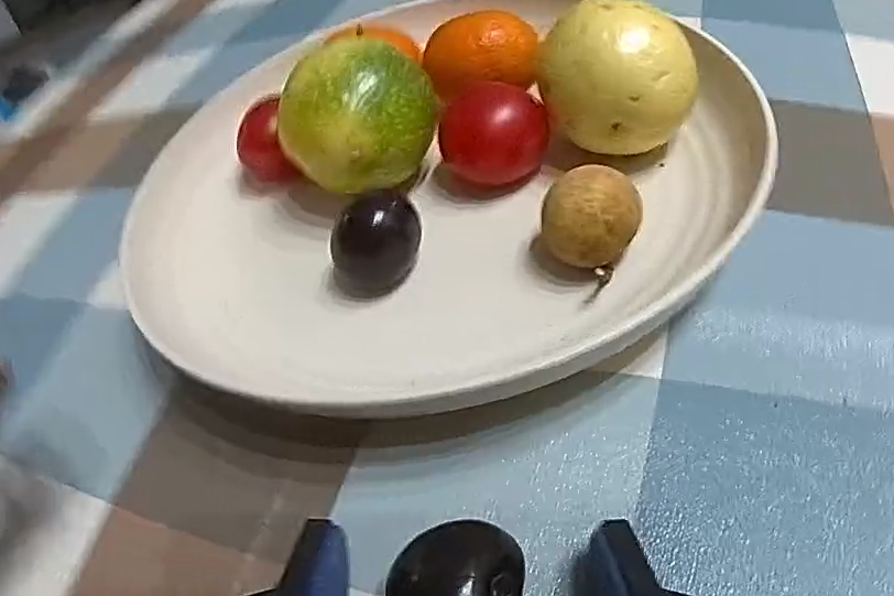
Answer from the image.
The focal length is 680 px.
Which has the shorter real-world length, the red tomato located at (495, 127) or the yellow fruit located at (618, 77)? red tomato
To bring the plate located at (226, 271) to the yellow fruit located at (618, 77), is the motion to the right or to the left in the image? right
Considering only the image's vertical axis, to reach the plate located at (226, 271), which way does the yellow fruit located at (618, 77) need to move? down
